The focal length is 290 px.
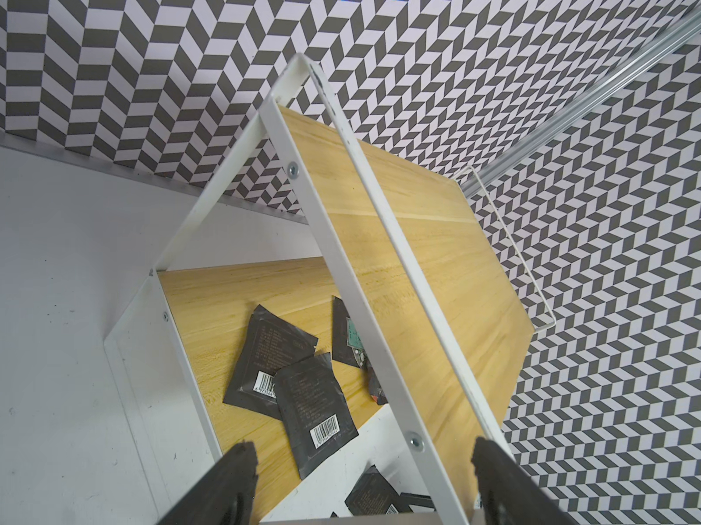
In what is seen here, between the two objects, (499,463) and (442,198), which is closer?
(499,463)

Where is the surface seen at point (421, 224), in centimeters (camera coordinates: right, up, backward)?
(5.4, 2.7, -22.7)

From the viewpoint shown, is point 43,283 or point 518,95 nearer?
point 43,283

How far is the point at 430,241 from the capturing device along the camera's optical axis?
0.742ft

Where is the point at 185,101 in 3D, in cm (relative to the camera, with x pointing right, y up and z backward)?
(-22.1, 20.1, -40.0)

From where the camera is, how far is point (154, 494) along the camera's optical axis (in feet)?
0.973

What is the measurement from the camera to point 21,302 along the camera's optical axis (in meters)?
0.296

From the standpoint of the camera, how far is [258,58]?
0.388 metres

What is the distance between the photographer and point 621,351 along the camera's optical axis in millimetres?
633

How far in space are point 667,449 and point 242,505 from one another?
2.879ft

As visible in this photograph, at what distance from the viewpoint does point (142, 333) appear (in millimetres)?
358

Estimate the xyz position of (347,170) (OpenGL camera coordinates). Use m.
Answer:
(-0.001, 0.050, -0.174)

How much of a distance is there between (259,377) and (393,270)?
0.553 ft

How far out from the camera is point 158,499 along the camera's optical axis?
0.298 metres

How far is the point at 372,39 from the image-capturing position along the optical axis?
1.370ft

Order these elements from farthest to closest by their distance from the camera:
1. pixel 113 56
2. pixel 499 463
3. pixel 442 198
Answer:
pixel 113 56
pixel 442 198
pixel 499 463

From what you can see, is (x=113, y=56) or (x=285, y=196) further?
(x=285, y=196)

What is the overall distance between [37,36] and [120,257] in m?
0.219

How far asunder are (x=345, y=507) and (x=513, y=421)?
0.533 metres

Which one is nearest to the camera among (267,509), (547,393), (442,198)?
(267,509)

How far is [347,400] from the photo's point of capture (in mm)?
324

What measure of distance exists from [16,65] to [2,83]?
0.029 m

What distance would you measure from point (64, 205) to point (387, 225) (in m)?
0.438
